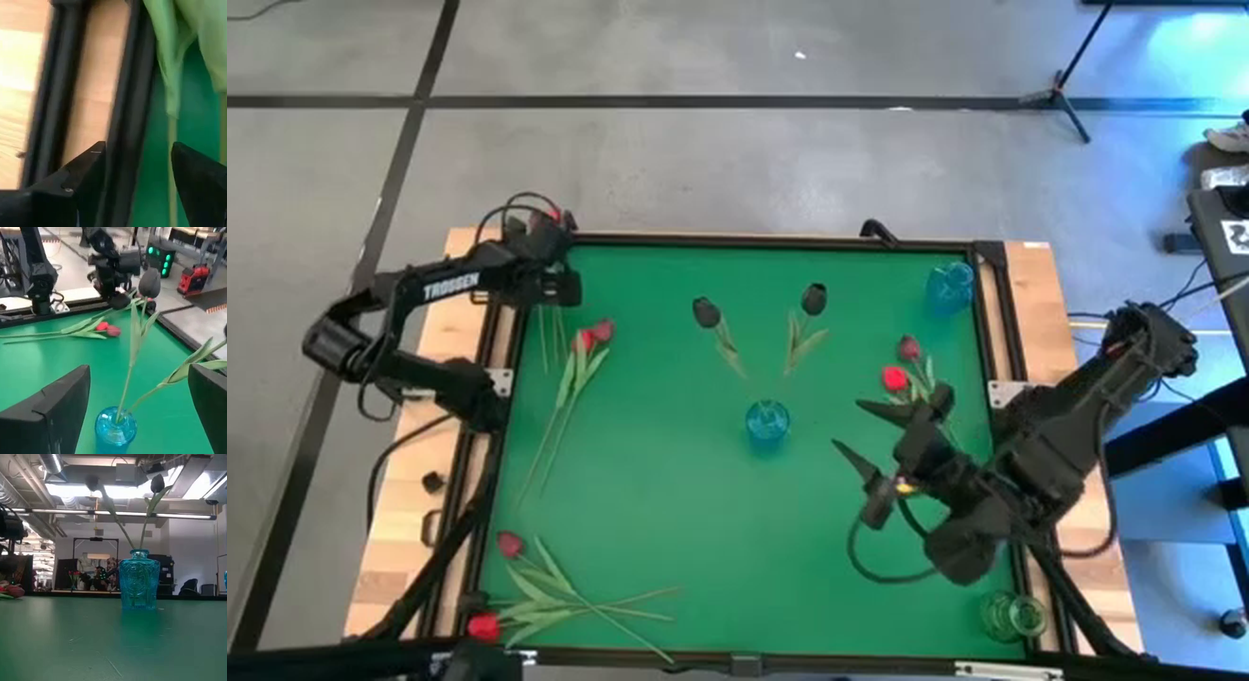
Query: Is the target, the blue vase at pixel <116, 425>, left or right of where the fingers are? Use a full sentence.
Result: Aligning the TCP with the blue vase at pixel <116, 425> requires a shift to the left.
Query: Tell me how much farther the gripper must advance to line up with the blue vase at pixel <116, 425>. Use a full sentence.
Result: Looking down the gripper's axis, the fingertips are behind the blue vase at pixel <116, 425> by 0.159 metres.
